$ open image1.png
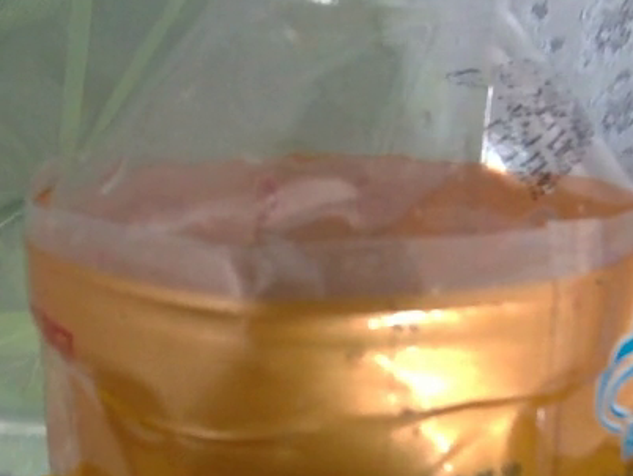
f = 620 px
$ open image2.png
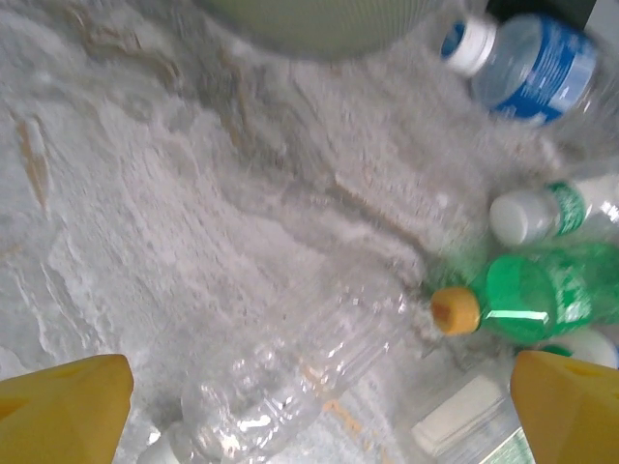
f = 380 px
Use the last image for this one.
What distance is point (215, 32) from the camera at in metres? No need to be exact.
0.24 m
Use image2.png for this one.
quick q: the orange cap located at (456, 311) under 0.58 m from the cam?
yes
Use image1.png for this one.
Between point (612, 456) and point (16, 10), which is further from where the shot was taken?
point (16, 10)
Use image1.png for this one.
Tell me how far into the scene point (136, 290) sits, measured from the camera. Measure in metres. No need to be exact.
0.06 m
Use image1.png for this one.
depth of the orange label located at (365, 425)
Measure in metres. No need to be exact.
0.05 m
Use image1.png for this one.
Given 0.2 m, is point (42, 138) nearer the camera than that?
no
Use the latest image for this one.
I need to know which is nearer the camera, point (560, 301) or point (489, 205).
point (560, 301)
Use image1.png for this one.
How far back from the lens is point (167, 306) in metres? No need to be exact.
0.05 m
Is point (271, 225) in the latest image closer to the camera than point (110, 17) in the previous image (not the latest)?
yes
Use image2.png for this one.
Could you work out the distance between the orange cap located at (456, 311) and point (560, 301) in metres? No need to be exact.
0.07 m
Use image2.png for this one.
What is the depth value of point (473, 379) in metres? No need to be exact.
0.29 m
